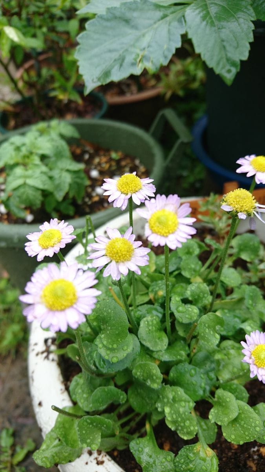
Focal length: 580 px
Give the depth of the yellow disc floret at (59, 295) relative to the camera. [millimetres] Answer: 228 millimetres or so.
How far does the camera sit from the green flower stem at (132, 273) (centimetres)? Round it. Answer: The camera is 28 centimetres from the green flower stem at (132, 273).
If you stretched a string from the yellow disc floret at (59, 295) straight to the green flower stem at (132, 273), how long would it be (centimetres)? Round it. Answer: ~6 centimetres
